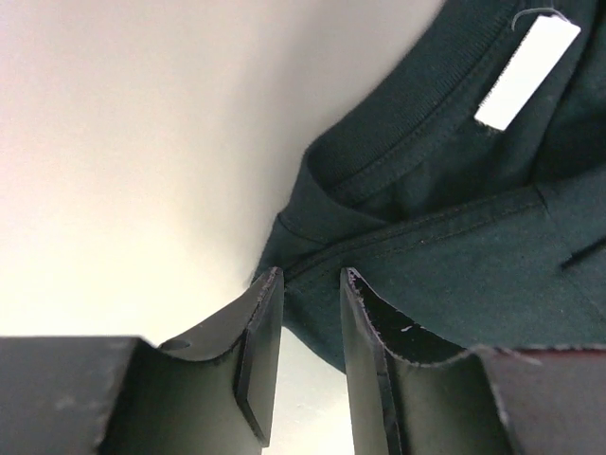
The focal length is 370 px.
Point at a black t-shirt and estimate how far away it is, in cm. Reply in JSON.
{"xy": [472, 223], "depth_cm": 12.4}
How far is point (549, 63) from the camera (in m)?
0.104
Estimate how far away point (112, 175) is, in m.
0.149
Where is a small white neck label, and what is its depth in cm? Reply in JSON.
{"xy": [552, 33], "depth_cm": 10.1}
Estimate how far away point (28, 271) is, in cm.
17.7
